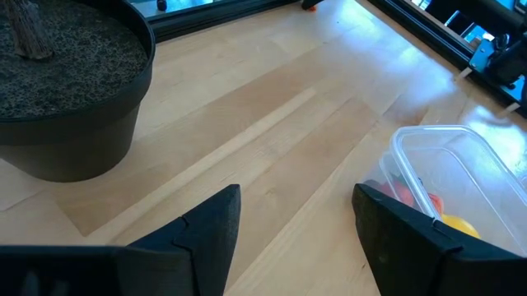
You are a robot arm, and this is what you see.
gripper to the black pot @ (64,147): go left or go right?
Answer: The answer is left.
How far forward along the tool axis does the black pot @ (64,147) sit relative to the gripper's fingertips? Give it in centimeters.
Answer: Around 4.3 centimeters forward.
